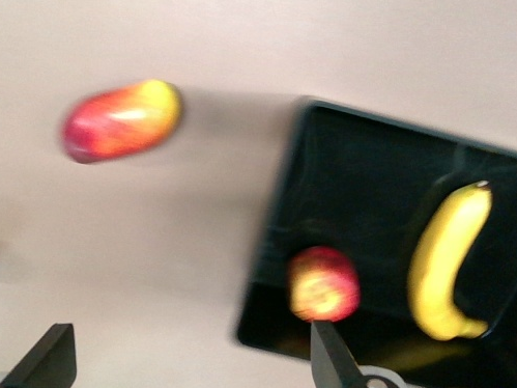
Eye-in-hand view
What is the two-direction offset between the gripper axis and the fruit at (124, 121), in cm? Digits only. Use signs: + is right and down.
(-7.7, -9.6)

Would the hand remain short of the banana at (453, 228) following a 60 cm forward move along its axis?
No.

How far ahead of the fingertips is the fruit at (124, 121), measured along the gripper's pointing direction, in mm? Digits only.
210

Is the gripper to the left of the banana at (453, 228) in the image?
Yes.

